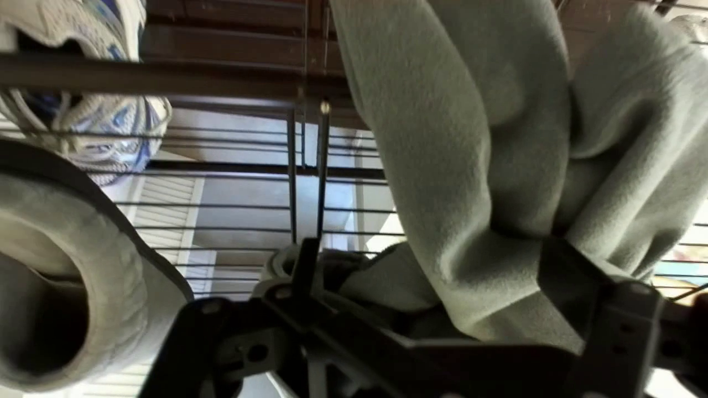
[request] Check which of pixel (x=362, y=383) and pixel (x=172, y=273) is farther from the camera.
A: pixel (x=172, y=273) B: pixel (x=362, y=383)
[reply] A: pixel (x=172, y=273)
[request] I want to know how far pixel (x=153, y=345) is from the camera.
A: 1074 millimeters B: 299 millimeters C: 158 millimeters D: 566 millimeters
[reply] B: 299 millimeters
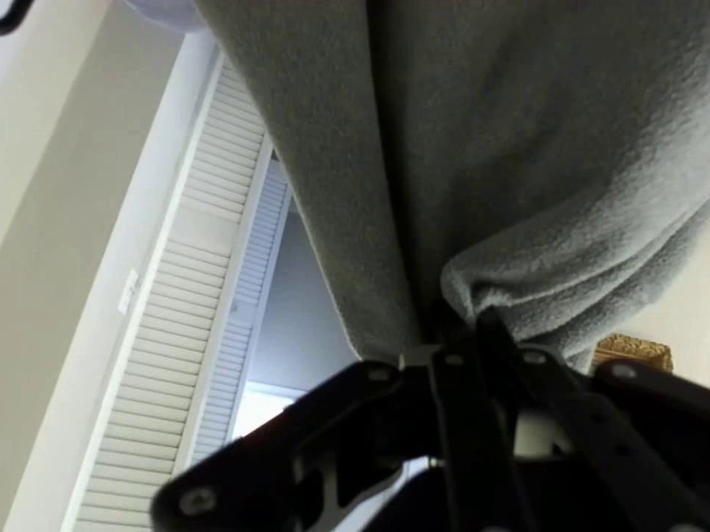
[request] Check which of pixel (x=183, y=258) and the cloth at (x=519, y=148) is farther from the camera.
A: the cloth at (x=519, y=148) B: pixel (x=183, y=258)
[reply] B: pixel (x=183, y=258)
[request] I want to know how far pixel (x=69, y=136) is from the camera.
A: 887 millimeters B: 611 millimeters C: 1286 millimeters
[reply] C: 1286 millimeters
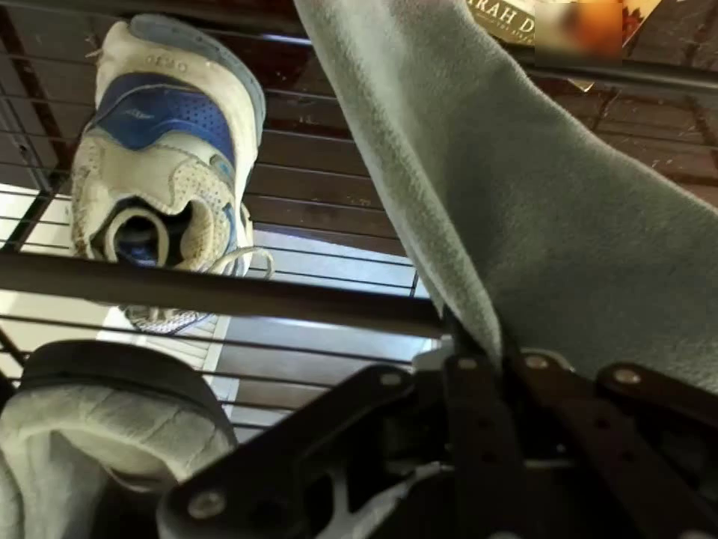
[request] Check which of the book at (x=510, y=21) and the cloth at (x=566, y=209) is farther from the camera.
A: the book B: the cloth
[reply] A: the book
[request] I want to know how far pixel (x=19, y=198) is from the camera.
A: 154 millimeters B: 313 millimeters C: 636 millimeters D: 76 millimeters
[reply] C: 636 millimeters
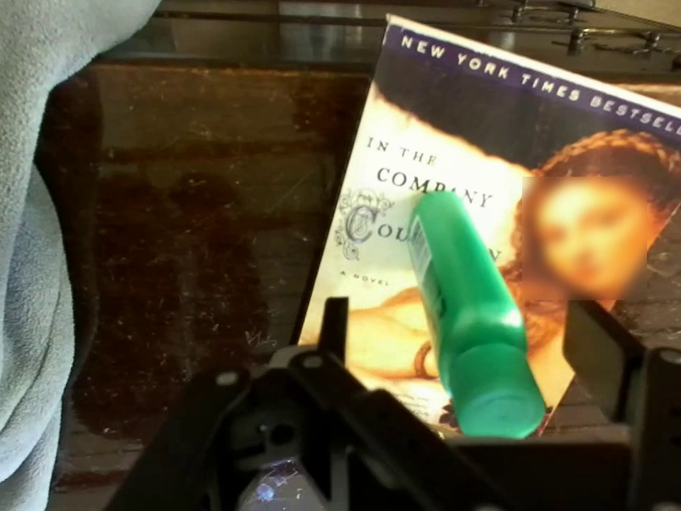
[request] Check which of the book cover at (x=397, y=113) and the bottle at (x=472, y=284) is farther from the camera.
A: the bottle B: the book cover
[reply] B: the book cover
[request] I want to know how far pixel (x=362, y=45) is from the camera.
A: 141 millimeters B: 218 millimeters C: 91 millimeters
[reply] B: 218 millimeters
